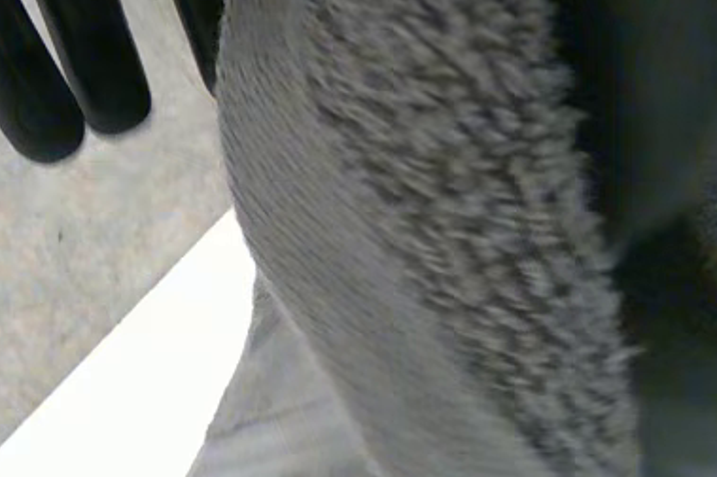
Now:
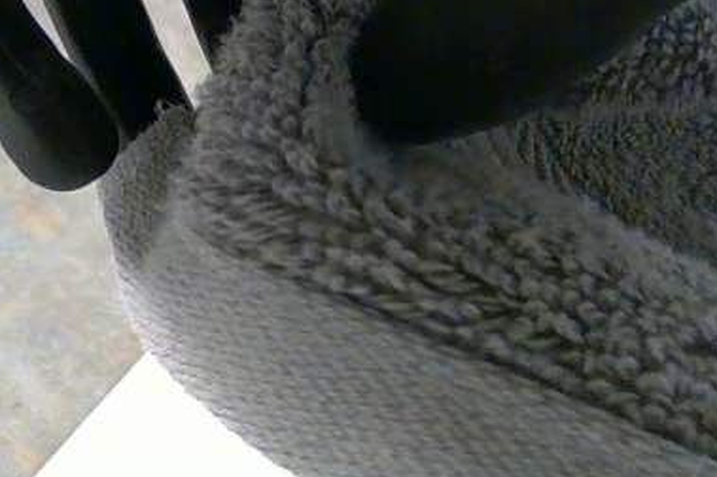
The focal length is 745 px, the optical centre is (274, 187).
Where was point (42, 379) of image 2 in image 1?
out of view
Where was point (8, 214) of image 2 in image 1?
out of view
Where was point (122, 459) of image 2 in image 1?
out of view
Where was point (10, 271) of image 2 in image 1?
out of view
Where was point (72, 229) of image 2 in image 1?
out of view
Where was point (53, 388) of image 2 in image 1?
out of view
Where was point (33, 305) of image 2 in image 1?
out of view
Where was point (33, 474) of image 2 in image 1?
out of view
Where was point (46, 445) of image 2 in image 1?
out of view
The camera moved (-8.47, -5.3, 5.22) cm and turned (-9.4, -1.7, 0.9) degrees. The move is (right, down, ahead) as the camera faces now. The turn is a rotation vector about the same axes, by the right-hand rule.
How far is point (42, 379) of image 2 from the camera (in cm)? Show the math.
Match in image 1: out of view, so can't triangulate
Depth ≈ 65.4 cm
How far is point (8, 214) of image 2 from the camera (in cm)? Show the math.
Match in image 1: out of view, so can't triangulate
Depth ≈ 62.3 cm
